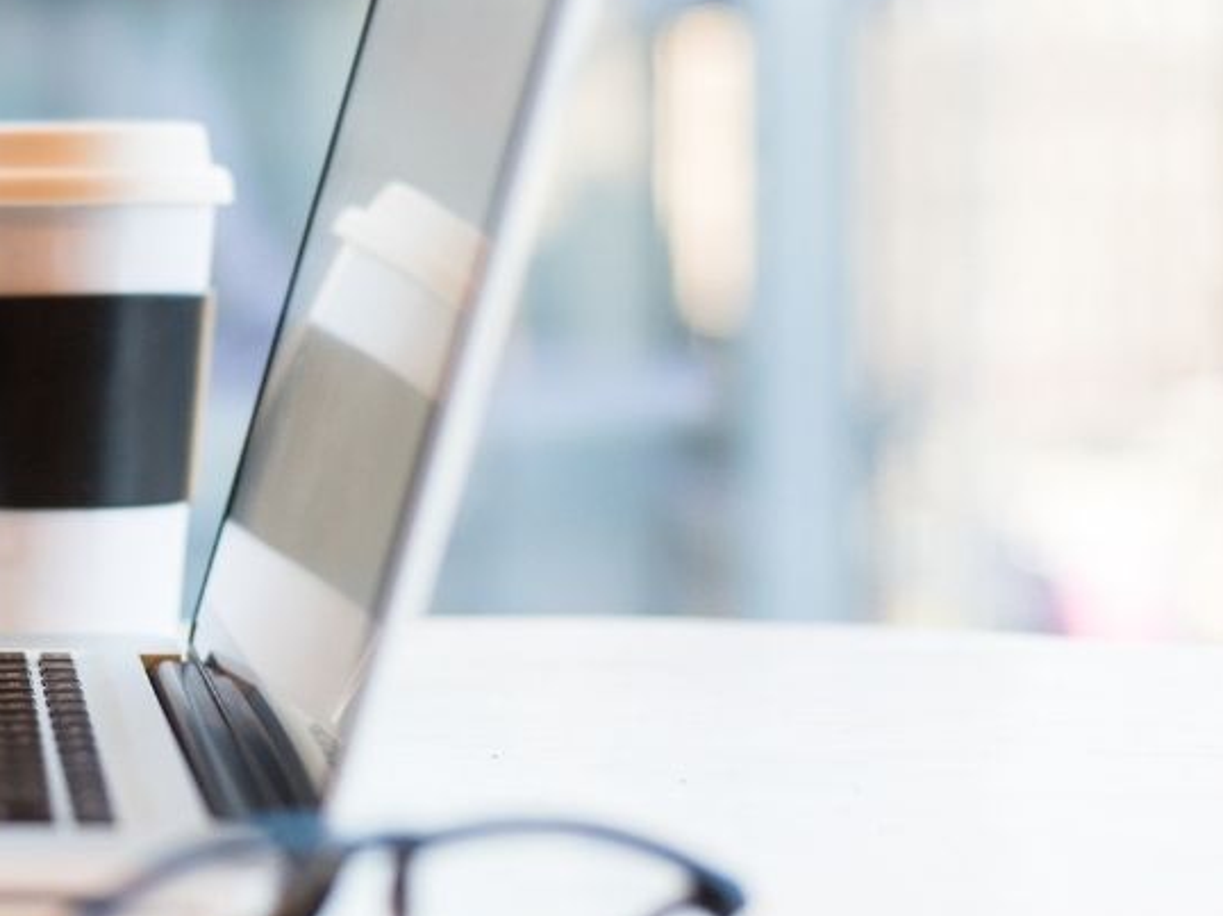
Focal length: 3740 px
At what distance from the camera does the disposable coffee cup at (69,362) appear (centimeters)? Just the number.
100.1
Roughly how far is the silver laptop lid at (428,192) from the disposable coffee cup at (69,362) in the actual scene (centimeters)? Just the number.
23.7
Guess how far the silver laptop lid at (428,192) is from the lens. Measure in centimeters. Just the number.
78.0
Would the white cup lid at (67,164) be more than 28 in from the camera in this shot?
yes
